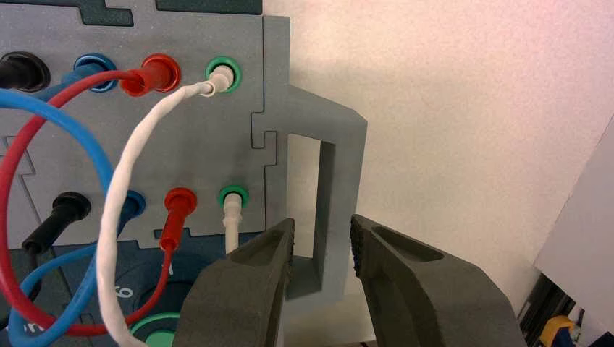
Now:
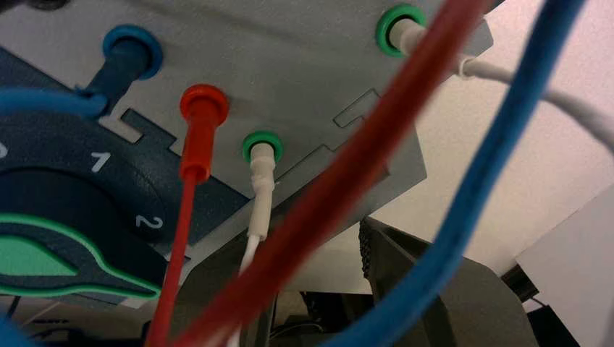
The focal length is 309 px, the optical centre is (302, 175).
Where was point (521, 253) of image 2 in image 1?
[537, 257]
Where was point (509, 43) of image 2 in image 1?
[374, 81]
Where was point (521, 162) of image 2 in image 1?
[464, 169]
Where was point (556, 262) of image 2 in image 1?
[573, 258]
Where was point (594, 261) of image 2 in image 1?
[606, 247]
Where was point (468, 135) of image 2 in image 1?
[390, 162]
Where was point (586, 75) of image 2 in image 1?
[467, 81]
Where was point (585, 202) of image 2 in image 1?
[570, 187]
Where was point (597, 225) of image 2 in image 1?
[593, 207]
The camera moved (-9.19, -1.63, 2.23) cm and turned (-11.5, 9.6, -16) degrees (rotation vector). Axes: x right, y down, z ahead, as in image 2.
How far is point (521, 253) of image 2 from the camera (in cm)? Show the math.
In image 1: (537, 257)
Lens distortion: small
Corrected for the turn = (537, 257) rotated by (11.5, -9.6, 16) degrees = (438, 235)
Disparity in x = 438 - 521 = -83 px
Pixels from centre = 438 - 302 = 136 px
Depth = (focal length × move right - pixels from centre × move ahead) / disparity = (309 × (-9.19) - 136 × 2.23) / (-83) = (-2839.71 - 303.28) / (-83) = -3142.99 / (-83) = 37.9 cm
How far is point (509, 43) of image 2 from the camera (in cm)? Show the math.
In image 1: (374, 81)
Lens distortion: small
Corrected for the turn = (374, 81) rotated by (11.5, -9.6, 16) degrees = (358, 31)
Disparity in x = 358 - 509 = -151 px
Pixels from centre = 358 - 302 = 56 px
Depth = (focal length × move right - pixels from centre × move ahead) / disparity = (309 × (-9.19) - 56 × 2.23) / (-151) = (-2839.71 - 124.88) / (-151) = -2964.59 / (-151) = 19.6 cm
